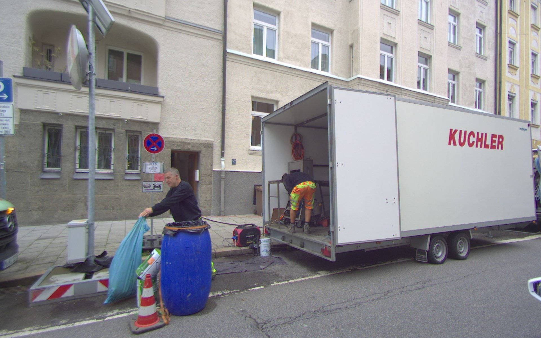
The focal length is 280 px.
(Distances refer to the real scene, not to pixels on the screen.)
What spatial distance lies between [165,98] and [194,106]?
0.98m

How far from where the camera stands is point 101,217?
27.6 feet

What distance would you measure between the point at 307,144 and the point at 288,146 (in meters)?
0.56

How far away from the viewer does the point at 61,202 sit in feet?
26.1

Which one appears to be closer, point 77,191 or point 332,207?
point 332,207

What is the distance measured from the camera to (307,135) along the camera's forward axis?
22.7ft

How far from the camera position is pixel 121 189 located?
865 centimetres

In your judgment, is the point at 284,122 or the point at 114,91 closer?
the point at 284,122

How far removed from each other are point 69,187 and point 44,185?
56cm

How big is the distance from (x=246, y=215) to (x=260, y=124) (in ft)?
14.6

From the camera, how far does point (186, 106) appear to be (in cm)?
965

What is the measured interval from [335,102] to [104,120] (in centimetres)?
744

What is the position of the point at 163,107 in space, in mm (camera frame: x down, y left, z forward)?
(-2049, 3665, 9328)

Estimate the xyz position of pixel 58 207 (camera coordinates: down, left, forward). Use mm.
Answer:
(1003, 6116, 7913)

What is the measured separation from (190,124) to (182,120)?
281 millimetres

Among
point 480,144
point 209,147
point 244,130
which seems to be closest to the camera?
point 480,144

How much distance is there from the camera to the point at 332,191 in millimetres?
4001

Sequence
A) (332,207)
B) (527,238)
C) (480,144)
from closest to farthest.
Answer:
1. (332,207)
2. (480,144)
3. (527,238)

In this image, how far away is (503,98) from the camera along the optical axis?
20.1 meters

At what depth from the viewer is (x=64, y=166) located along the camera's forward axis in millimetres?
7969

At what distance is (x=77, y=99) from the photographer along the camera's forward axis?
809cm

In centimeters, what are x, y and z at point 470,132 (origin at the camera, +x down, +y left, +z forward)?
(-75, -404, 565)

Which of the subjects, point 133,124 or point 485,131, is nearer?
point 485,131
